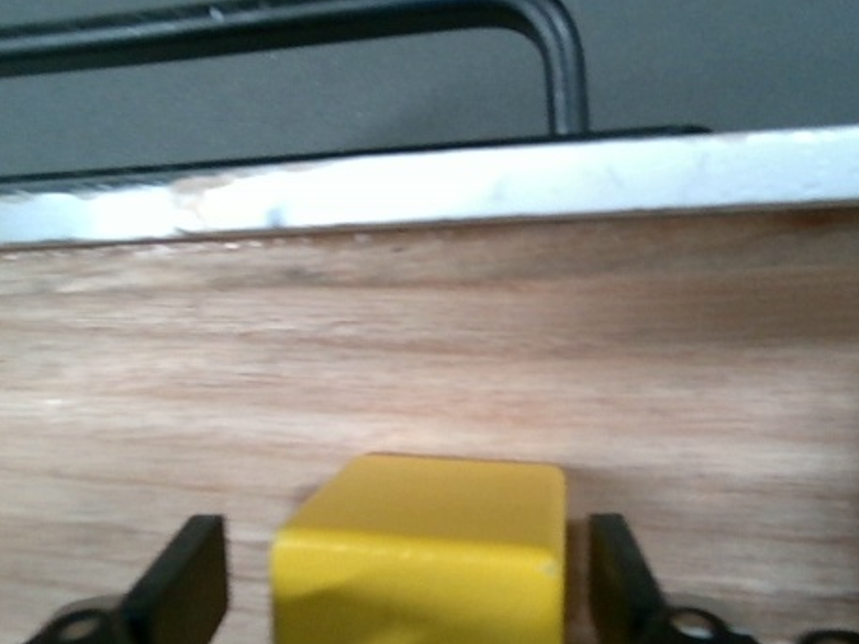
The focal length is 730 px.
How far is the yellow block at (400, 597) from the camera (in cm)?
12.5
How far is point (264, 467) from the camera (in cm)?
17.2
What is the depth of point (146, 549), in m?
0.178
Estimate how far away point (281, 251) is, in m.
0.134
